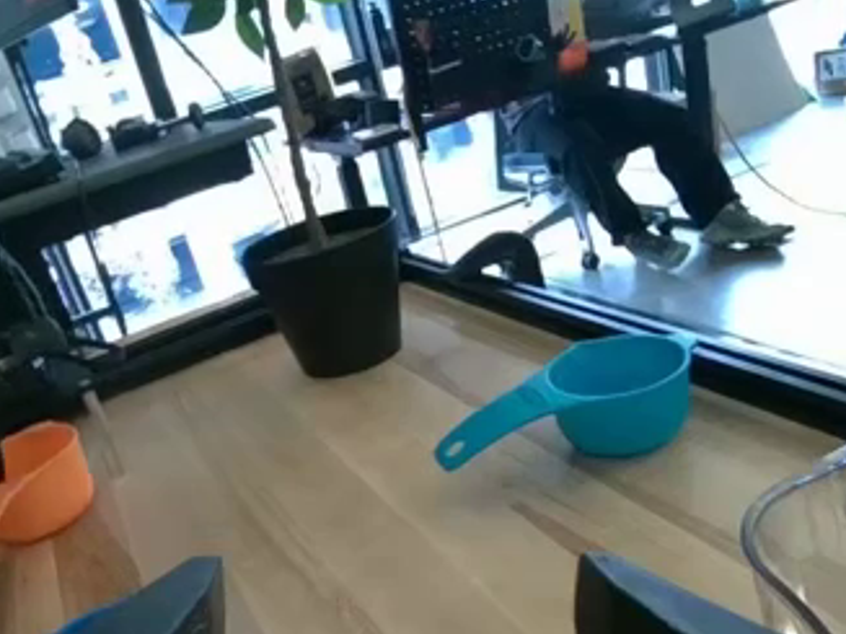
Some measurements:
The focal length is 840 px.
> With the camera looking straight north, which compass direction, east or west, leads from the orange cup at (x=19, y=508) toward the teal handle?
east
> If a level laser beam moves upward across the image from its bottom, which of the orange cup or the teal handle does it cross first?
the orange cup
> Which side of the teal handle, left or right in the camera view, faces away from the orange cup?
right
